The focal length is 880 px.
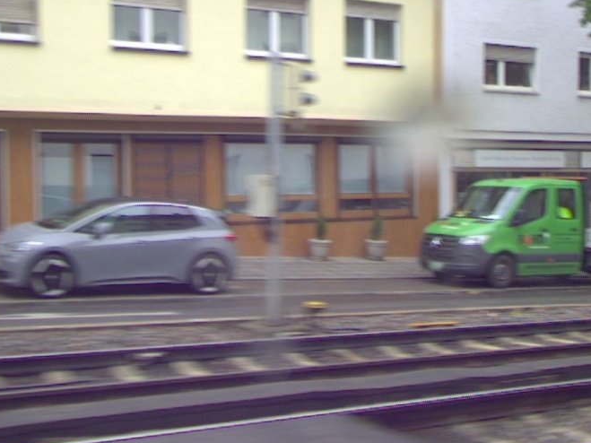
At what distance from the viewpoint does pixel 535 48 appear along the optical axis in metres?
25.0

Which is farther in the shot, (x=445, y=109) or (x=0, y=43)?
(x=445, y=109)

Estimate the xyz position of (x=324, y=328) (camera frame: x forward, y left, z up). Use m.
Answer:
(10.00, -0.31, -1.16)

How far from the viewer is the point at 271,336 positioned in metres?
9.50

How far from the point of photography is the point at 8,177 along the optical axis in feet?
58.2

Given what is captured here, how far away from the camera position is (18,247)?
13550 mm

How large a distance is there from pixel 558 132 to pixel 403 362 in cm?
1876

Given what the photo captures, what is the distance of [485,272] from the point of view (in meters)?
18.7

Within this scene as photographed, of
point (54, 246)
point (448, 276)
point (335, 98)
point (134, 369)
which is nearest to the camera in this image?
point (134, 369)

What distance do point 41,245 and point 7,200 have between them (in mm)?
4460

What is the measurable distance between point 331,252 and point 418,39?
20.1ft

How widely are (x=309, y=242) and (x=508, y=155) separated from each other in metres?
7.08

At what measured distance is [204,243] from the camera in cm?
1544

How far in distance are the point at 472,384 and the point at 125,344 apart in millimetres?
3328

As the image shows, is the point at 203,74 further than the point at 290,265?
Yes

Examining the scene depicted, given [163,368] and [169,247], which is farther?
[169,247]

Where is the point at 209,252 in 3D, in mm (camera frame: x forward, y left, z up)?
(15332, 1514, -515)

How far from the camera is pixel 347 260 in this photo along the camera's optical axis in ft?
66.1

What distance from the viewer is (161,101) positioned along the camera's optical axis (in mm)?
19513

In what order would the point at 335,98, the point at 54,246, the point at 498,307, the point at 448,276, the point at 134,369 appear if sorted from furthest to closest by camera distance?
the point at 335,98 → the point at 448,276 → the point at 54,246 → the point at 498,307 → the point at 134,369

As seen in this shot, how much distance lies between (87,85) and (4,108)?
72.8 inches

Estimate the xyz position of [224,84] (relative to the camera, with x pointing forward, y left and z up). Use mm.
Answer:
(20351, 1659, 3032)

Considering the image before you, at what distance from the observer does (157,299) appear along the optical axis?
48.4 feet
